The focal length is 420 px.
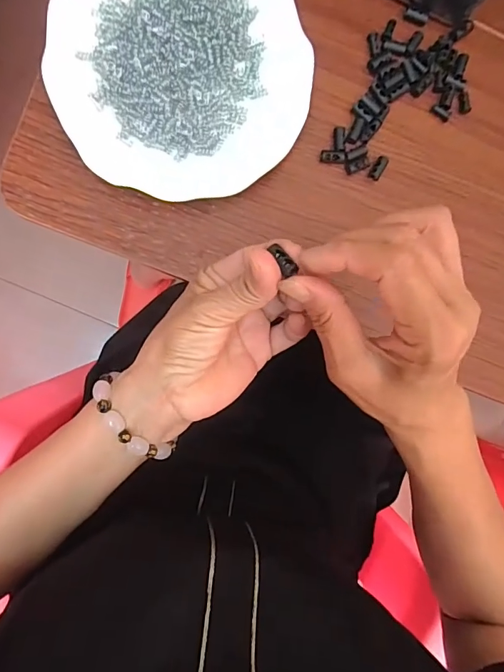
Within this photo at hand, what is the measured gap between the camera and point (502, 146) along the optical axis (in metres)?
0.366

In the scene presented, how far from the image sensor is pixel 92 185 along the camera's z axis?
1.065 feet

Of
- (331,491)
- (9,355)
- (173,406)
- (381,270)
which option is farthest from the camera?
(9,355)

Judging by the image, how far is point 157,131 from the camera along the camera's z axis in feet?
1.034

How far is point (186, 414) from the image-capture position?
253mm

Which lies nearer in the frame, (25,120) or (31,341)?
(25,120)

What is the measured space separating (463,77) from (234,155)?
0.667 feet

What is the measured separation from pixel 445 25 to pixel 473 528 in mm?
386

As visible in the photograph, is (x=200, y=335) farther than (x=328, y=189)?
No

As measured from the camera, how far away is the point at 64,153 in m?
0.320

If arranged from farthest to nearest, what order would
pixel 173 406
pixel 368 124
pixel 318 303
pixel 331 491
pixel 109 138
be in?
pixel 331 491 → pixel 368 124 → pixel 109 138 → pixel 173 406 → pixel 318 303

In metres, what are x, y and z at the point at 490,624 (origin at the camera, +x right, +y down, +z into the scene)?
(0.168, 0.203, 0.297)

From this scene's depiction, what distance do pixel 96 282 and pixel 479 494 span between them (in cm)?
78.8

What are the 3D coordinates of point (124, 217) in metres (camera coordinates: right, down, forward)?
(-0.099, -0.092, 0.328)

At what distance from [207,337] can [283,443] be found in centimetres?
24.1

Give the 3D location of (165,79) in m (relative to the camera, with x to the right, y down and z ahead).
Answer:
(-0.064, -0.189, 0.311)

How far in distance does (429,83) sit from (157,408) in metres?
0.332

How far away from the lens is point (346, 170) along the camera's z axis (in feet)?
1.118

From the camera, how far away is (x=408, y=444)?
0.250 metres

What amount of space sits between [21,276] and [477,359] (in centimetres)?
80.2

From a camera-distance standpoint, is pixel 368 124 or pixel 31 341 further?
pixel 31 341

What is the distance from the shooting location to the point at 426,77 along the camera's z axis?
1.123ft

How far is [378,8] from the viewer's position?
342mm
